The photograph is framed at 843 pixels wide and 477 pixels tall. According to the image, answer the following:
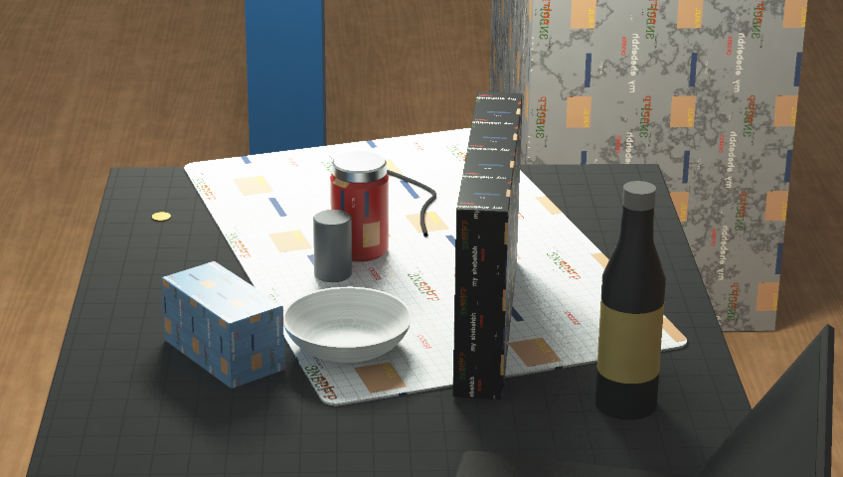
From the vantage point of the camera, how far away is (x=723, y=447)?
169.0cm

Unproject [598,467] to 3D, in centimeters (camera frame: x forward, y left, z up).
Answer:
(173.3, -16.1, -20.8)

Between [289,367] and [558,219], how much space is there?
18.10 inches

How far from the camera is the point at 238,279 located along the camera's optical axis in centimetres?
193.3

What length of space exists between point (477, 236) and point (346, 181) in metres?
0.338

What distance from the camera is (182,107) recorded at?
4.316 metres

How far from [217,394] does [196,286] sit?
0.385ft

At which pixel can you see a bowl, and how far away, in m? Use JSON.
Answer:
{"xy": [347, 323], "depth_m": 1.985}

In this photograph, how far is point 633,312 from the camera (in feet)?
5.849

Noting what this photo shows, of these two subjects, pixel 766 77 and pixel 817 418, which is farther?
pixel 766 77

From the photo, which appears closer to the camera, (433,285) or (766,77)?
(433,285)

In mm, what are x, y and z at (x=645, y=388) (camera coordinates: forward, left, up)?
(1822, -214, -143)

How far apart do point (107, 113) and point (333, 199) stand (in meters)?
2.264

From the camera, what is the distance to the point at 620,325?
179.2cm

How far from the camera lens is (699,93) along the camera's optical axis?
316.7 centimetres

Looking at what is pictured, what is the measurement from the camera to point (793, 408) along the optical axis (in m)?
1.573

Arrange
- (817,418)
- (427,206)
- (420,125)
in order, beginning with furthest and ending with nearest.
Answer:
(420,125), (427,206), (817,418)

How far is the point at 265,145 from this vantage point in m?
3.476
